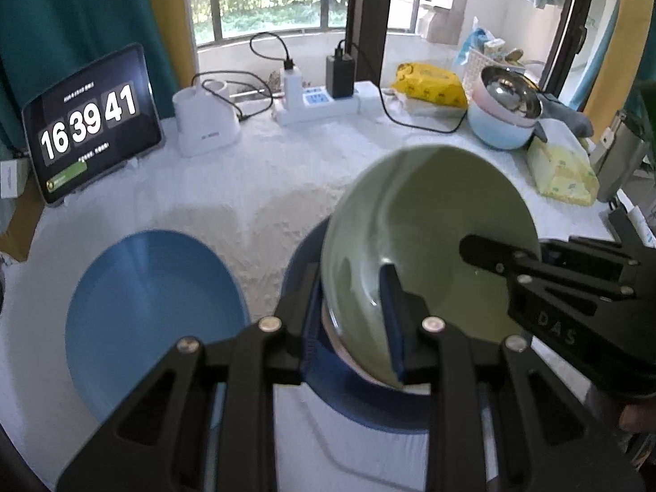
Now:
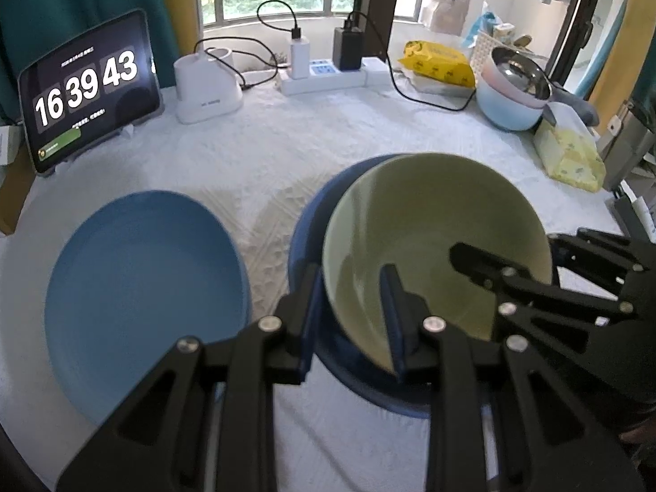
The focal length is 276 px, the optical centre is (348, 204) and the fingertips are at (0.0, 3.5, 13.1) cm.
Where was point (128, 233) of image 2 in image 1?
[139, 267]
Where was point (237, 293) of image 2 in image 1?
[239, 323]
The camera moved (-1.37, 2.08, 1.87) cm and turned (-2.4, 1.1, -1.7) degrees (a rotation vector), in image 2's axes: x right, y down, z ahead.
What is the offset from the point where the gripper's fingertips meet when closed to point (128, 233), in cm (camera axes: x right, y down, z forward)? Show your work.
Match in image 1: (139, 267)
Lens distortion: too large to triangulate
Depth by eye ≈ 19.0 cm
Right of the camera ≈ -19.9 cm
Down from the camera ≈ 2.6 cm
From the fingertips = (right, down, depth) − fingertips = (-19.9, 2.6, 19.0) − (0.0, 3.5, 13.1) = (-19.9, -0.9, 5.9) cm
Would the fingertips close on that exact spot? no
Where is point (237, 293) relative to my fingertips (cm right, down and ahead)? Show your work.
Match in image 1: (239, 323)
Lens distortion: too large to triangulate
Depth by eye ≈ 17.6 cm
Right of the camera ≈ -7.8 cm
Down from the camera ≈ 6.3 cm
From the fingertips = (right, down, depth) − fingertips = (-7.8, 6.3, 17.6) − (0.0, 3.5, 13.1) = (-7.8, 2.8, 4.5) cm
Would the fingertips close on that exact spot? no
